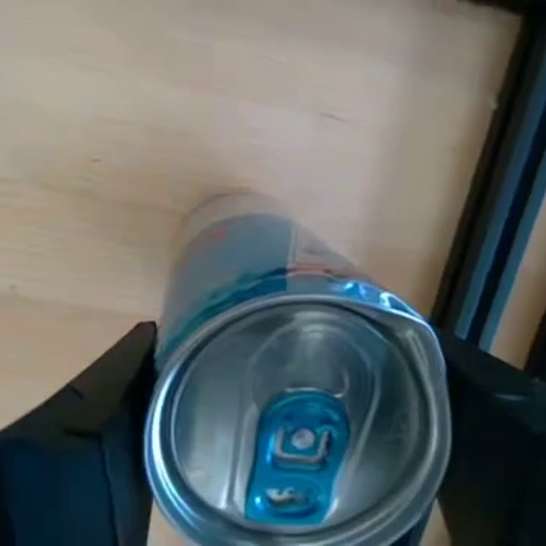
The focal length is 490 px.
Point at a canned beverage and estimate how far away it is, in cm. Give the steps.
Pixel: (296, 442)
Opposite edges: (158, 369), (443, 369)
Size in pixels = 443 - 158 = 285 px
True size ≈ 4.6 cm
Distance = focal length * true size / size in pixels = 490 * 4.6 / 285 = 7.9 cm
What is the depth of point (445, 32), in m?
0.194
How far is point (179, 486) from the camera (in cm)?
8.0
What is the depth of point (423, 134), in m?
0.204
